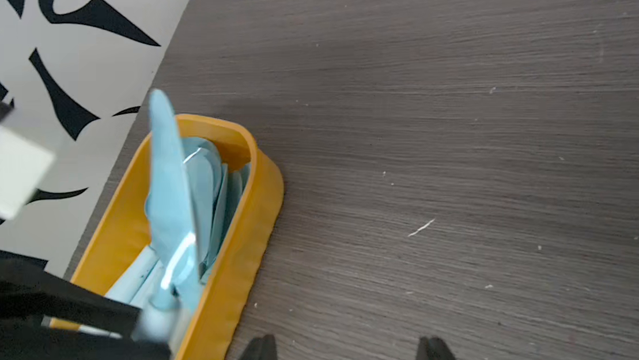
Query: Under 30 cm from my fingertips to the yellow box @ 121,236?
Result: Nope
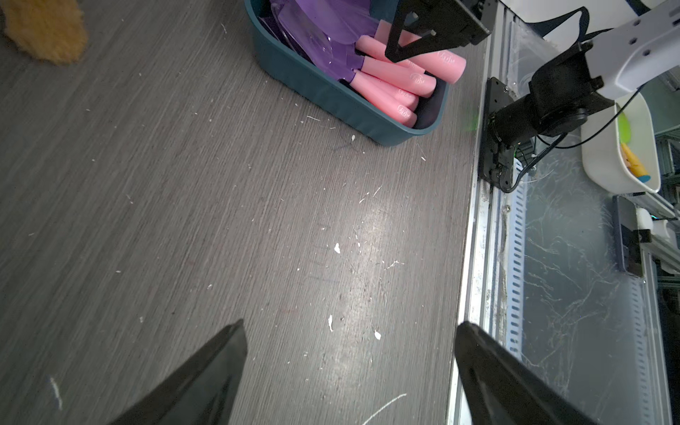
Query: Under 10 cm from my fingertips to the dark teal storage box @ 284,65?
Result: Nope
